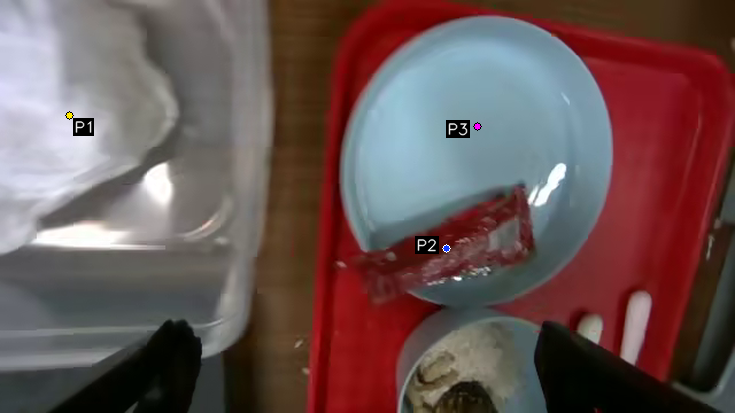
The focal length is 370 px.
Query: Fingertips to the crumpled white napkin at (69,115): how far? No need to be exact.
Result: 0.18 m
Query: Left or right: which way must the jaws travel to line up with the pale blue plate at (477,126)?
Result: Right
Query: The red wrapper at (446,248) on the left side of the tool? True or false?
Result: False
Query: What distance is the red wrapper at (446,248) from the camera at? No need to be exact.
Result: 0.23 m
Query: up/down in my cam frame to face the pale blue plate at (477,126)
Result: Up
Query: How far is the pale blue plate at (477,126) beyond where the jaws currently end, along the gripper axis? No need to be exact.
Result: 0.18 m
